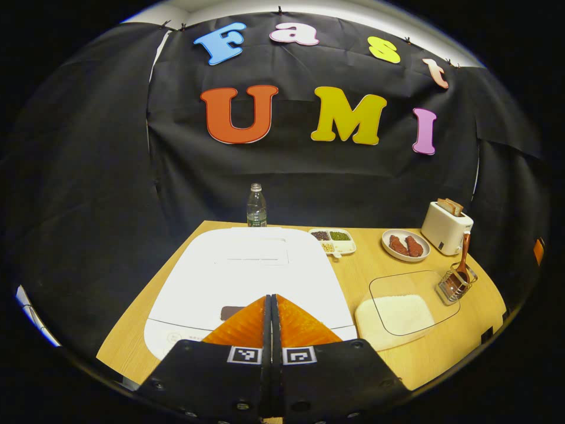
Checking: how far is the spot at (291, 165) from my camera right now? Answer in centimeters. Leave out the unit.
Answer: 81.0
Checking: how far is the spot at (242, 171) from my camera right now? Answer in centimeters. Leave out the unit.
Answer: 80.0
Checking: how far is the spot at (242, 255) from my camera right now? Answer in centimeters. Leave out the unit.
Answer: 26.6
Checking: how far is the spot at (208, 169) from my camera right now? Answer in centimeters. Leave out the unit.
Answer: 77.4
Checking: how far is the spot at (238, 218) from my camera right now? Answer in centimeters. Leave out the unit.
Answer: 89.8
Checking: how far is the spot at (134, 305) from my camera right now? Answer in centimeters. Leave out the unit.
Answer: 30.4
